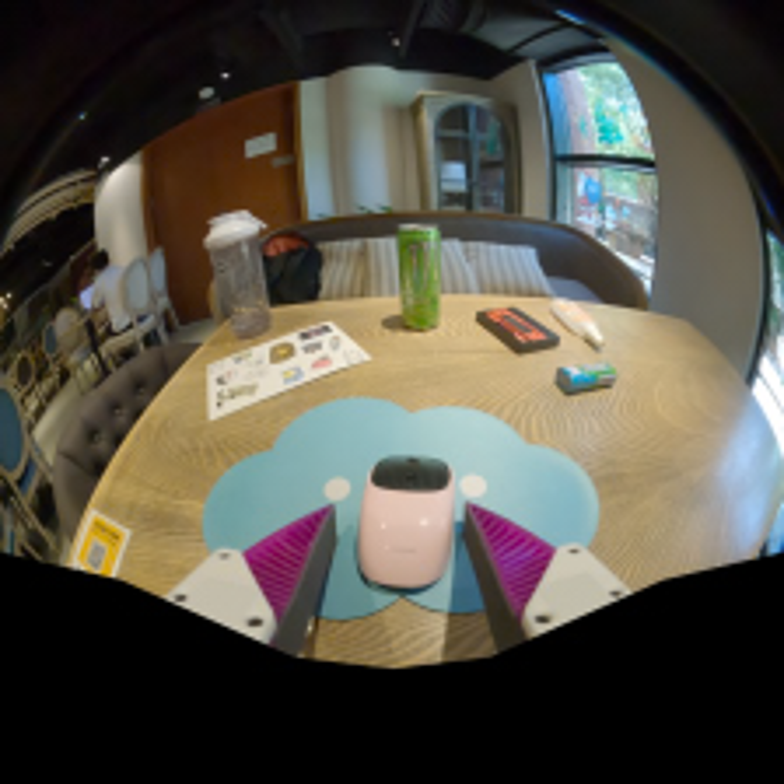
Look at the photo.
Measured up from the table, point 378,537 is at 1.5 inches.
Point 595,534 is 0.0 inches above the table.
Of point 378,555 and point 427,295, point 427,295 is higher.
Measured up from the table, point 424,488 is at 1.6 inches.
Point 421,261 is 4.1 inches above the table.
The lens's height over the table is 7.8 inches.
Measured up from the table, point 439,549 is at 1.2 inches.
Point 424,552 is 1.3 inches above the table.
